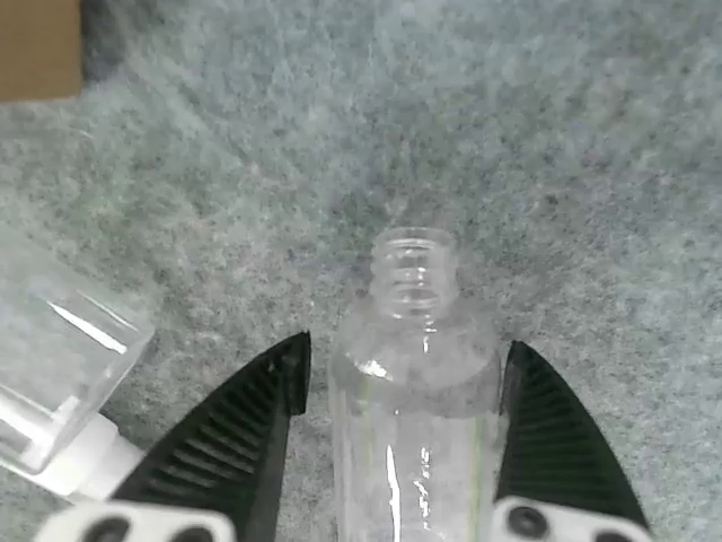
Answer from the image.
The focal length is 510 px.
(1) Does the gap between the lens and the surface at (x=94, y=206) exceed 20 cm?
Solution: No
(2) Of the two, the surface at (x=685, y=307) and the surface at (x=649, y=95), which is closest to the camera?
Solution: The surface at (x=649, y=95)
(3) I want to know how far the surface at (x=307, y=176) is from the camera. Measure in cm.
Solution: 12.9 cm
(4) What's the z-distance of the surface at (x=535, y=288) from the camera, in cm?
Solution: 14.1 cm
